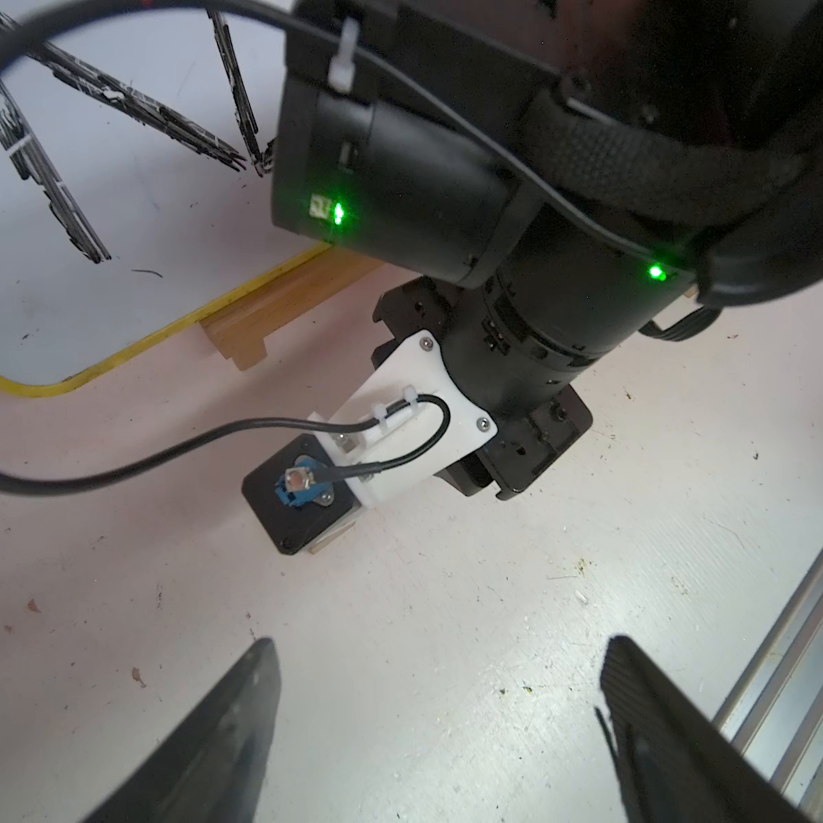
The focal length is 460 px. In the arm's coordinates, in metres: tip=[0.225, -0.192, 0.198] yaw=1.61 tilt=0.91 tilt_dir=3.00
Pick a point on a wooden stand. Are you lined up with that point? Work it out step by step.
Wooden stand: pixel (241, 327)
Where the gripper would land if lowered vertically: (368, 638)
Offset right in the image ≈ -0.082 m
Offset up in the image ≈ 0.147 m
Image right, in the arm's axes = (cos(yaw), sin(yaw)) = (cos(1.61), sin(1.61)) = (-0.039, 0.999)
Image up, in the arm's axes = (-sin(yaw), cos(yaw)) = (-0.999, -0.039)
Move = offset right × image right + offset up × image up = -0.082 × (-0.039, 0.999) + 0.147 × (-0.999, -0.039) = (-0.144, -0.088) m
New position = tip + move = (0.225, -0.192) + (-0.144, -0.088) = (0.081, -0.280) m
Length of the move = √((-0.144)² + (-0.088)²) = 0.169 m
Lined up (within 0.02 m)? 0.169 ≥ 0.02, so no
